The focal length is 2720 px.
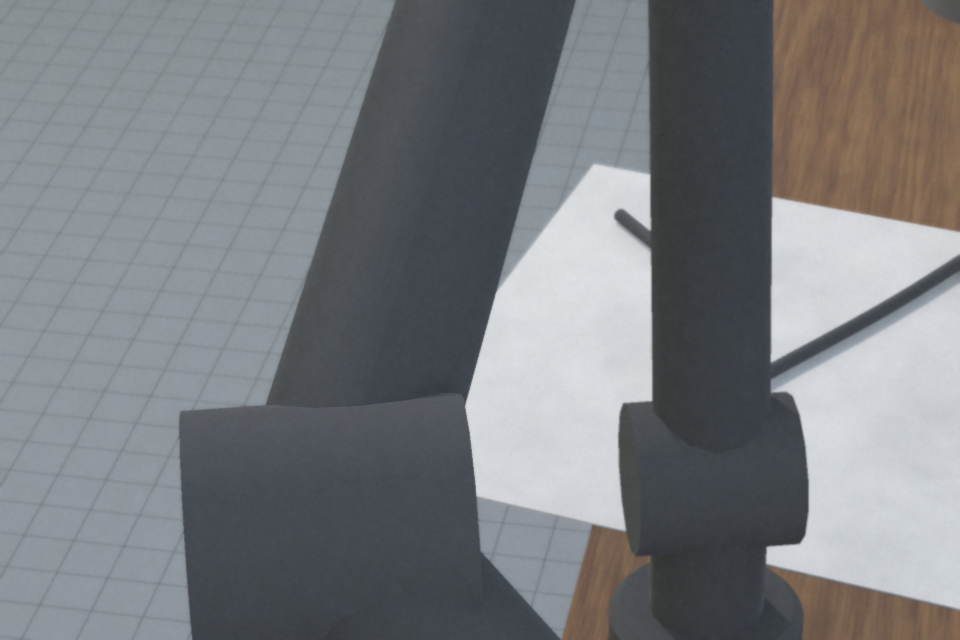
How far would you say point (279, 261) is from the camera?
9.529 feet

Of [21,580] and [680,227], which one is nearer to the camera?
[680,227]

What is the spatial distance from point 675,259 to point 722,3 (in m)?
0.095

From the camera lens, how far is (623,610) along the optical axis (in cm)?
103.1

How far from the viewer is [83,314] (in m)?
2.821

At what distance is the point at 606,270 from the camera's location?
1304 millimetres

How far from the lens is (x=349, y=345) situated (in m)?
0.593

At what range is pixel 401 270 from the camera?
60.4 cm

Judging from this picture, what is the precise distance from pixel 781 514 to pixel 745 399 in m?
0.045

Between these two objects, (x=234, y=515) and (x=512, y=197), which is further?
(x=512, y=197)

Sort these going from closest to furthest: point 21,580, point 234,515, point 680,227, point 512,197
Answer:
point 234,515, point 512,197, point 680,227, point 21,580

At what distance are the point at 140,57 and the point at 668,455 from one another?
95.15 inches

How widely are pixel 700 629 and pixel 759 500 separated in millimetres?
66

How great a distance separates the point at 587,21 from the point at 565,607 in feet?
3.806

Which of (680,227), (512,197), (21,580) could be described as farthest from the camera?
(21,580)

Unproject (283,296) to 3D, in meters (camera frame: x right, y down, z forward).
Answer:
(-0.206, -0.025, 2.845)

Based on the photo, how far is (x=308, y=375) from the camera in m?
0.592

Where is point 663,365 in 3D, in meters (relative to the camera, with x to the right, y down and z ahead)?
(0.066, 0.016, 0.972)

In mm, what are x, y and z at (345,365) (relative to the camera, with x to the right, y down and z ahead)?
(-29, 10, 590)

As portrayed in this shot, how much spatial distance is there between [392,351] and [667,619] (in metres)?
0.448

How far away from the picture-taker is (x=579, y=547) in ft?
8.119

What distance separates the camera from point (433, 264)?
0.607 meters
